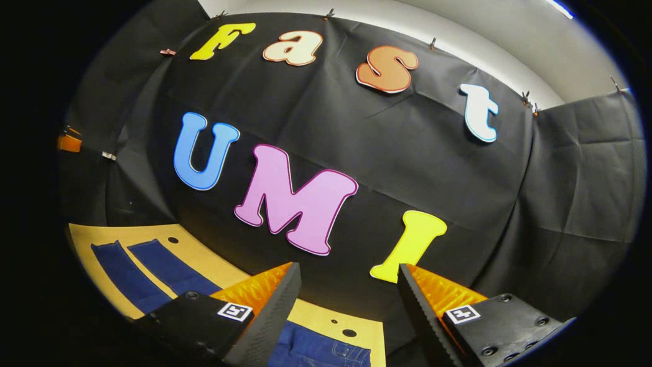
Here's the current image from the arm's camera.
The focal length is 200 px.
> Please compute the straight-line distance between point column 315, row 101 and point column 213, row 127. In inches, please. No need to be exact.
Around 16 inches.
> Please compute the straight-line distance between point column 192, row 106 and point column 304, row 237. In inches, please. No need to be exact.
Around 31 inches.
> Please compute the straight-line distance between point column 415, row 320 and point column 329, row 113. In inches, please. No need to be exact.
Around 27 inches.
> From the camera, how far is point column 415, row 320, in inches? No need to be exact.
Around 3 inches.
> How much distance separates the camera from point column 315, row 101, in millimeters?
Around 665 millimeters.
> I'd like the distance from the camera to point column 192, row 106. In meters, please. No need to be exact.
Around 0.68 meters.
